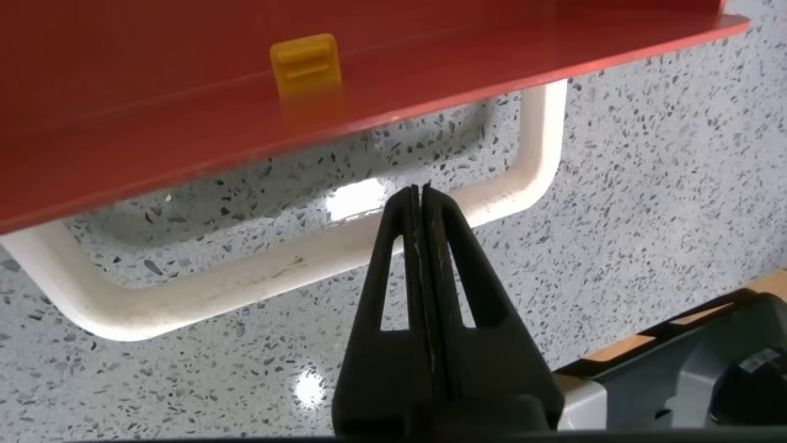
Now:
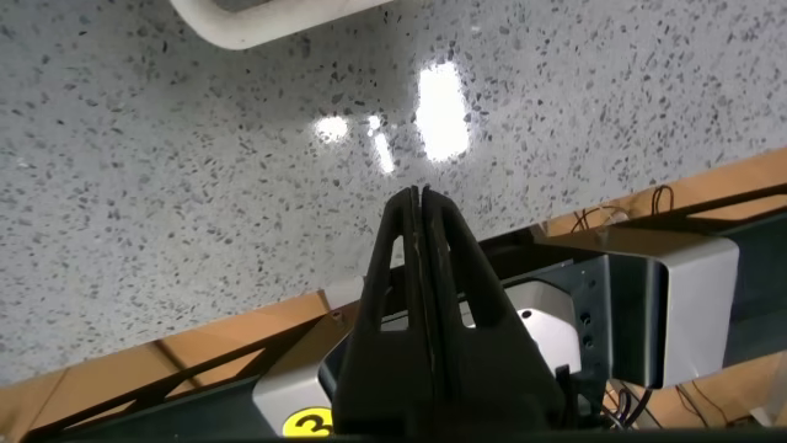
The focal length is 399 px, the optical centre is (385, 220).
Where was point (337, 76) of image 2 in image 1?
[269, 346]
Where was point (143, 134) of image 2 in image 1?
[59, 417]
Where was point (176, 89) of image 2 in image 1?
[104, 375]
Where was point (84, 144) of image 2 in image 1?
out of view
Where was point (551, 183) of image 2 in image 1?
hidden
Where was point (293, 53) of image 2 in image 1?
[227, 334]
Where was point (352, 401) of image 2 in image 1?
on the gripper
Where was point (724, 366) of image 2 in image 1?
out of view
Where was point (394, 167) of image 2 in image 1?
[321, 401]
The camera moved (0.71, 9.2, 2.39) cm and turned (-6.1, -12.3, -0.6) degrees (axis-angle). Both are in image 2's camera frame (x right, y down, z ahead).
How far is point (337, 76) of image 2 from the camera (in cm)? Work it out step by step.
Same point in image 1: (269, 346)
Lens distortion: small
With the camera's turn undone = (269, 346) rotated by (6.1, 12.3, 0.6) degrees = (359, 296)
Disparity in y = 296 − 76 = 220 px
Pixels from centre = 296 − 220 = 76 px
Depth = (focal length × move down − pixels from centre × move ahead) / disparity = (399 × 9.2 − 76 × 2.39) / 220 = (3670.8 − 181.64) / 220 = 3489.16 / 220 = 15.9 cm
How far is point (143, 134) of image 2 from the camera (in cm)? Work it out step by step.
Same point in image 1: (59, 417)
Lens distortion: small
With the camera's turn undone = (59, 417) rotated by (6.1, 12.3, 0.6) degrees = (190, 343)
Disparity in y = 343 − 134 = 209 px
Pixels from centre = 343 − 220 = 123 px
Depth = (focal length × move down − pixels from centre × move ahead) / disparity = (399 × 9.2 − 123 × 2.39) / 209 = (3670.8 − 293.97) / 209 = 3376.83 / 209 = 16.2 cm
